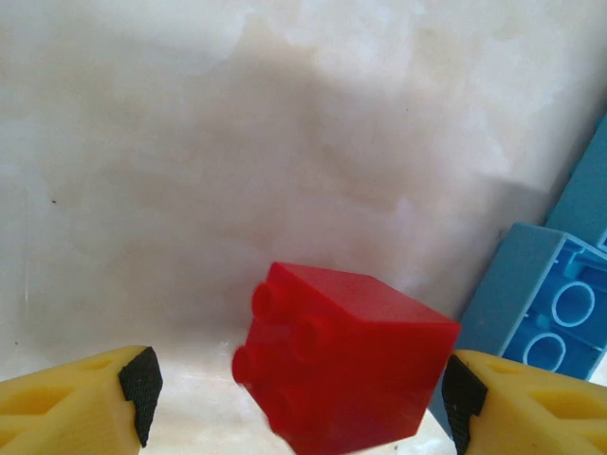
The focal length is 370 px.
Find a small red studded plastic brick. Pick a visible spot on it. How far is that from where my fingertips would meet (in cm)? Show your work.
Where the fingertips would meet: at (300, 366), depth ≈ 9.4 cm
Small red studded plastic brick: at (342, 357), depth ≈ 7.5 cm
Ahead = object depth - fingertip depth = 7.5 - 9.4 = -1.9 cm
Right of the fingertips ≈ 0.8 cm
Down from the fingertips ≈ -0.9 cm
Straight-line distance = √(ahead² + right² + down²) = √((-1.9)² + 0.8² + (-0.9)²) = 2.2 cm
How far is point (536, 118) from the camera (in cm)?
11.3
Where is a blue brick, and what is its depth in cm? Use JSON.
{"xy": [536, 310], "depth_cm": 10.4}
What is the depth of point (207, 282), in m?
0.11
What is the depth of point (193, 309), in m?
0.11
